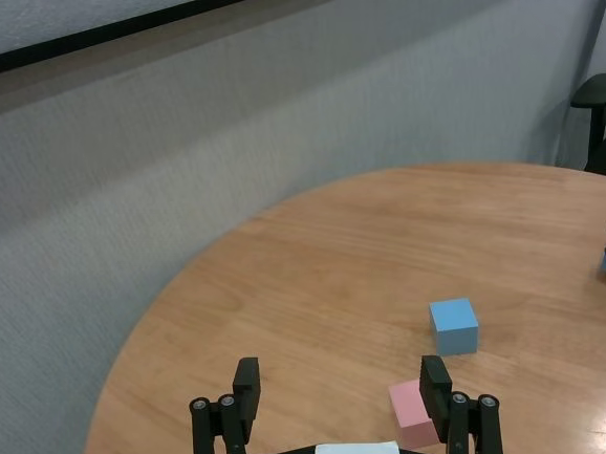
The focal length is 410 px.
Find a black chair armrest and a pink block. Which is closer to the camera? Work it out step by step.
Black chair armrest: at (599, 89), depth ≈ 100.8 cm
Pink block: at (411, 413), depth ≈ 25.2 cm
Comparison: 25.2 < 100.8
Closer to the camera: pink block
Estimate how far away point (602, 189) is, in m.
0.437
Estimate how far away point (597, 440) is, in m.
0.247
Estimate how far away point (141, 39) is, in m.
0.375
